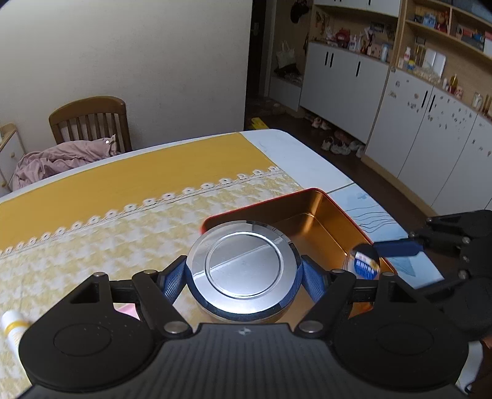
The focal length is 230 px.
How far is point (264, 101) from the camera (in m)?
2.820
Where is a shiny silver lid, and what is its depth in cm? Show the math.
Position in the image: (243, 265)
Edges: (194, 284), (294, 248)
Apparent size = √((294 − 194)² + (284 − 248)²) = 106 px
Physical size ≈ 6.4 cm
Depth = focal length × physical size / apparent size = 230 × 6.4 / 106 = 13.9 cm
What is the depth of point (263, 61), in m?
2.651
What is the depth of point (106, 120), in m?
0.851
